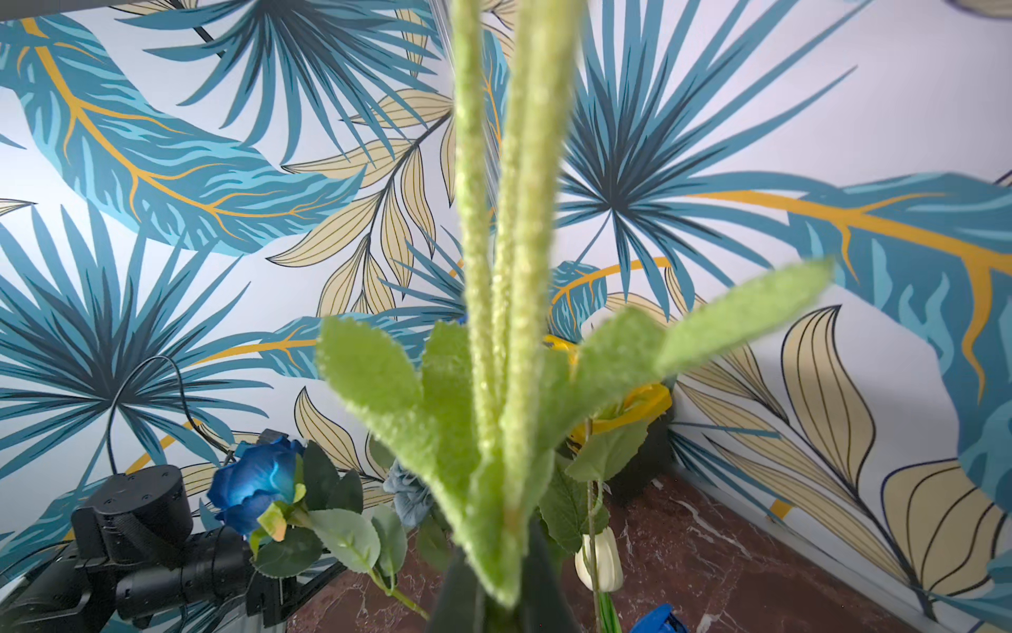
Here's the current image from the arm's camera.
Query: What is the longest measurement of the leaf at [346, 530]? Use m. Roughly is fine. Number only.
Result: 0.05
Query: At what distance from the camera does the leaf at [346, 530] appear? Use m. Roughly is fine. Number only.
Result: 0.25
